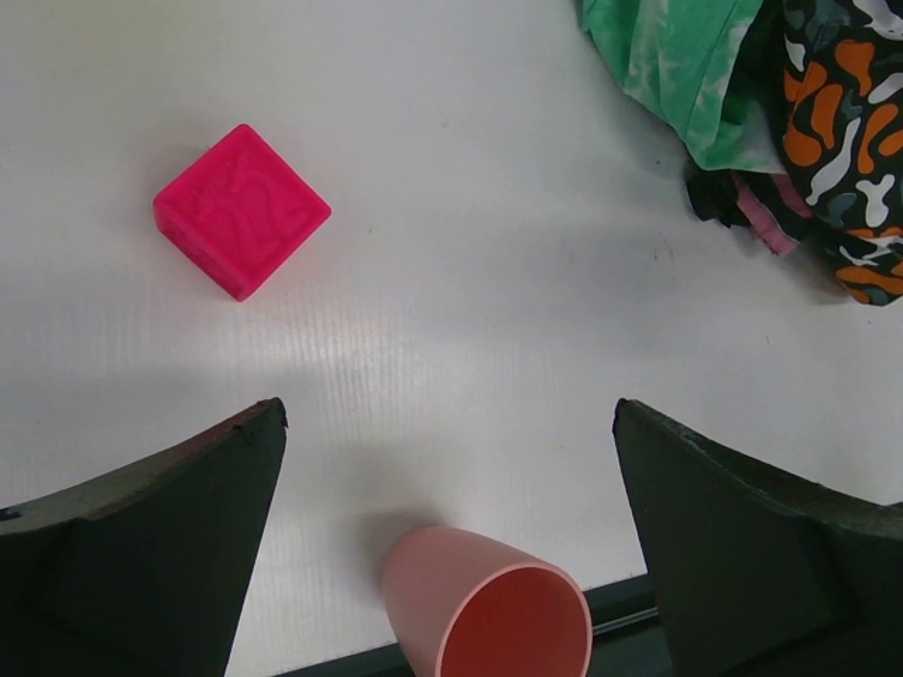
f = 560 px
> If you slide a sheet of paper down over the printed photo from its top edge, which of the salmon-pink cup or the bright pink cube seen at column 236, row 212 gets hidden first?
the bright pink cube
> If the salmon-pink cup were in the middle of the frame, which direction, left or right, would the camera turn to put the bright pink cube seen at column 236, row 212 there instead?
left
> In the camera's view, which way would the bright pink cube seen at column 236, row 212 need to slide to line up with the salmon-pink cup: right or left?
right
> Reading the photo row by row from the bottom, which of the salmon-pink cup or the bright pink cube seen at column 236, row 212 would you reach first?
the salmon-pink cup
